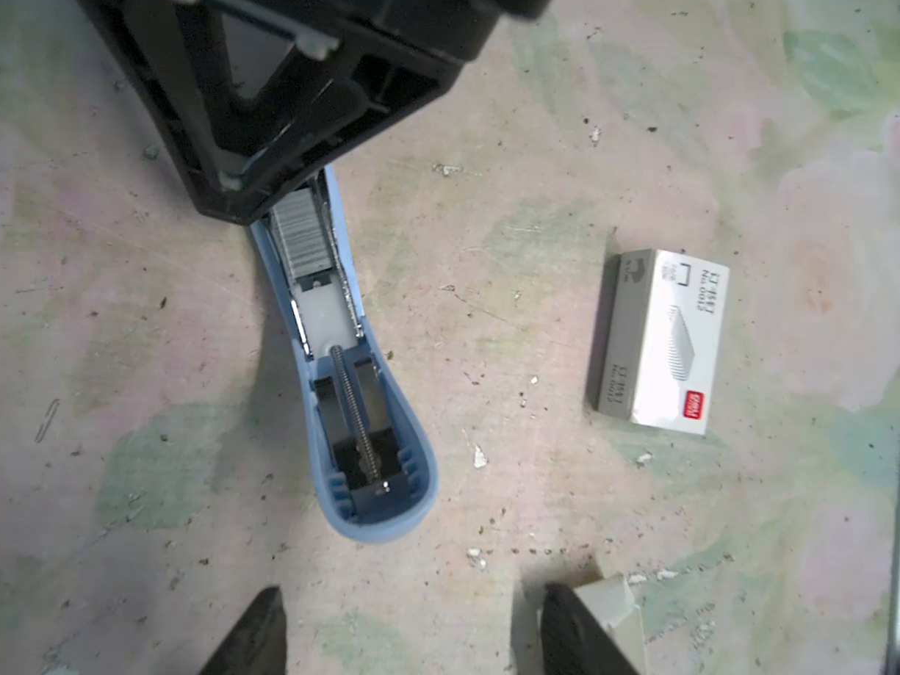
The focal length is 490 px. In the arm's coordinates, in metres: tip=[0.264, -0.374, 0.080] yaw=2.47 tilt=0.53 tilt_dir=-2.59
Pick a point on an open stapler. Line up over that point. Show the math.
Open stapler: at (372, 437)
Going straight down, the gripper lands at: (365, 496)
Offset right in the image ≈ -0.002 m
Offset up in the image ≈ 0.023 m
Image right, in the arm's axes = (cos(yaw), sin(yaw)) = (cos(2.47), sin(2.47)) = (-0.783, 0.622)
Image up, in the arm's axes = (-sin(yaw), cos(yaw)) = (-0.622, -0.783)
Move = offset right × image right + offset up × image up = -0.002 × (-0.783, 0.622) + 0.023 × (-0.622, -0.783) = (-0.013, -0.019) m
Target = tip + move = (0.264, -0.374) + (-0.013, -0.019) = (0.251, -0.393) m
Length of the move = √((-0.013)² + (-0.019)²) = 0.023 m
Already lined up (within 0.02 m)? 0.023 ≥ 0.02, so no
